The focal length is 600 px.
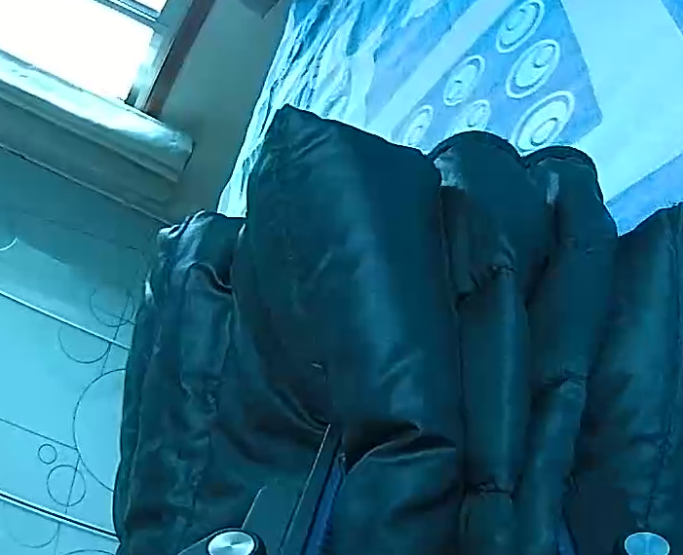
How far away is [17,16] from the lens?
6.733 feet

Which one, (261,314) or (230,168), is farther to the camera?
(230,168)

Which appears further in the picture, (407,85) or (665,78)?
(407,85)

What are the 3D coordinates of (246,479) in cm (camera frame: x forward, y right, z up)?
(11.2, -1.9, -3.9)

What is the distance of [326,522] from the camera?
0.082m

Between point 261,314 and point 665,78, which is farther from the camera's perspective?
point 665,78

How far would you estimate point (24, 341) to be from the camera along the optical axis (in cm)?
212.7

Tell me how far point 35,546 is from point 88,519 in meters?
0.237

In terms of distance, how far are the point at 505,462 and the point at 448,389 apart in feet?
0.046

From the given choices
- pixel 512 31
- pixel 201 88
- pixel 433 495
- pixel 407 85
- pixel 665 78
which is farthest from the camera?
pixel 201 88

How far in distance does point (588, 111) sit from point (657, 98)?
0.122 feet

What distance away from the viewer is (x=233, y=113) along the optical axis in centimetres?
217.5

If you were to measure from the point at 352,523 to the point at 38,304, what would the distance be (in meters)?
2.475

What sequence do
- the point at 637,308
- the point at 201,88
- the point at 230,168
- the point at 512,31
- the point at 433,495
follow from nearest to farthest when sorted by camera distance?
the point at 433,495, the point at 637,308, the point at 512,31, the point at 201,88, the point at 230,168

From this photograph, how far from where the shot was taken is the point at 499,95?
0.286 meters

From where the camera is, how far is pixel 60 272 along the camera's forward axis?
92.07 inches

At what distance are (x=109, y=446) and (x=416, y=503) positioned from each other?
230.5 centimetres

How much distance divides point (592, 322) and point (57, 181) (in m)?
2.778

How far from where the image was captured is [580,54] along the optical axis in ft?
0.769

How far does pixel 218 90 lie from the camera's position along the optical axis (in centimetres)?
210.3

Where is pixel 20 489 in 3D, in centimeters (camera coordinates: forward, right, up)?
(187.1, -119.4, -74.2)

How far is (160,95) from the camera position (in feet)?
7.114

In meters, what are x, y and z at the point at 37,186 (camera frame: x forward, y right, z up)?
(2.434, -1.374, 0.401)
